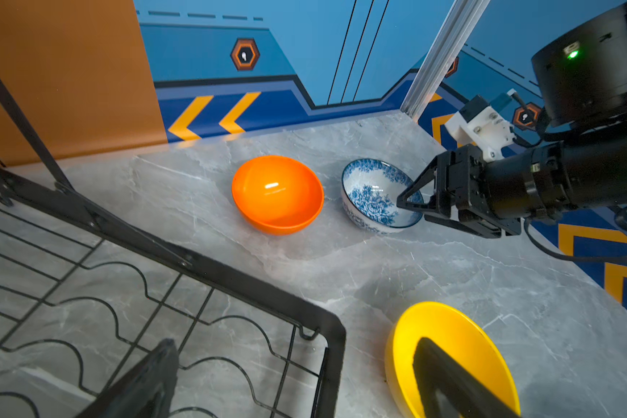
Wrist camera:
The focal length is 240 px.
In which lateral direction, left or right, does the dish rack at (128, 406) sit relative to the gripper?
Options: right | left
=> left
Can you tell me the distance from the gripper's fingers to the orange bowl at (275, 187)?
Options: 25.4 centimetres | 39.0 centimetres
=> 25.4 centimetres
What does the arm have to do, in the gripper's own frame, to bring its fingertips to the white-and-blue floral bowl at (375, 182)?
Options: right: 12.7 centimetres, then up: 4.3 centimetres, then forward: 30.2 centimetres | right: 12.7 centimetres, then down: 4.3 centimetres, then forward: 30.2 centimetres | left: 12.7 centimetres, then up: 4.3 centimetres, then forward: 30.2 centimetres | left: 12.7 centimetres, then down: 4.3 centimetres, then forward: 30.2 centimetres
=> right: 12.7 centimetres, then down: 4.3 centimetres, then forward: 30.2 centimetres
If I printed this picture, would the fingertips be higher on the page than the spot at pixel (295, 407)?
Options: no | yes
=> yes
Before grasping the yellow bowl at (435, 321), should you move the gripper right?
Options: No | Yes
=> Yes
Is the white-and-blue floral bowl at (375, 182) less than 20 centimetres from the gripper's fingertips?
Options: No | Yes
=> No
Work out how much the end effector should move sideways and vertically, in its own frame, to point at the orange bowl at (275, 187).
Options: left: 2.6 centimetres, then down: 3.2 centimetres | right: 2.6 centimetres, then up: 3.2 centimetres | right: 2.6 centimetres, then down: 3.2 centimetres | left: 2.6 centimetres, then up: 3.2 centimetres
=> left: 2.6 centimetres, then down: 3.2 centimetres
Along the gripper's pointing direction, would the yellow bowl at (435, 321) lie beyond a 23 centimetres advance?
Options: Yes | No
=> No
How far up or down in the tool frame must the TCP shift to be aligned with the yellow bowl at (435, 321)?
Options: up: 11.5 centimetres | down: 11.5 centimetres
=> down: 11.5 centimetres
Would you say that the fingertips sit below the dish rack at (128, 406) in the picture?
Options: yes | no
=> no
